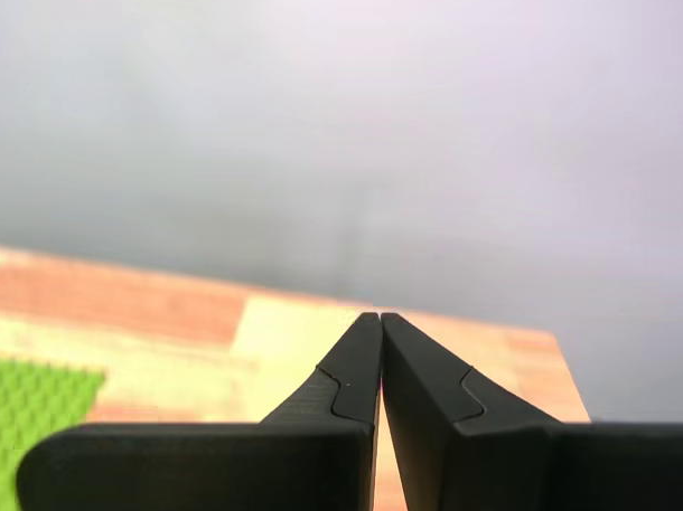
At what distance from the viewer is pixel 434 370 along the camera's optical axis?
0.074 meters

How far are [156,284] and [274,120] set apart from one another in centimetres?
29.2

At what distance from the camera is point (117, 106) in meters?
0.646

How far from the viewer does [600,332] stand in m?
0.842

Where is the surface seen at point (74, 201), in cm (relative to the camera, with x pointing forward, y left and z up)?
(74.6, 45.3, 9.1)

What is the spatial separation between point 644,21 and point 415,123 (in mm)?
297

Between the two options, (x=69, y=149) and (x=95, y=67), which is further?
(x=69, y=149)

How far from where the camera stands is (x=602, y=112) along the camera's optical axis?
1.967 ft

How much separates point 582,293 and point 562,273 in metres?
0.067

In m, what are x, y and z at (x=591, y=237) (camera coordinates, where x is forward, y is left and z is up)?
(0.719, -0.411, 0.029)

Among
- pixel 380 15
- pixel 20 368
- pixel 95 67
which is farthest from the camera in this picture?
pixel 95 67

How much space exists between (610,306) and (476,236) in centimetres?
30.7

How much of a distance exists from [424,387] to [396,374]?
0.053ft

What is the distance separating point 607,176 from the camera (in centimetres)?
65.4

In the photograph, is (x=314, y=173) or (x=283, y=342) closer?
(x=283, y=342)

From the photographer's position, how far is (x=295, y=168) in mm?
683

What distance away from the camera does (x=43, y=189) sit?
73.4cm

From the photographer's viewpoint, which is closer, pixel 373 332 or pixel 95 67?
pixel 373 332

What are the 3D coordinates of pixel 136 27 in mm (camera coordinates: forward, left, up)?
(581, 273, 303)

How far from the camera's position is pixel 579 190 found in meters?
0.671

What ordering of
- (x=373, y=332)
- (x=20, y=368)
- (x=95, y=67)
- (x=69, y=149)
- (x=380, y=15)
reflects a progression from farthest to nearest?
1. (x=69, y=149)
2. (x=95, y=67)
3. (x=380, y=15)
4. (x=20, y=368)
5. (x=373, y=332)

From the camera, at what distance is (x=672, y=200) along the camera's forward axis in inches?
26.38

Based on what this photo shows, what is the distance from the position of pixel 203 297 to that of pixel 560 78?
53.4cm
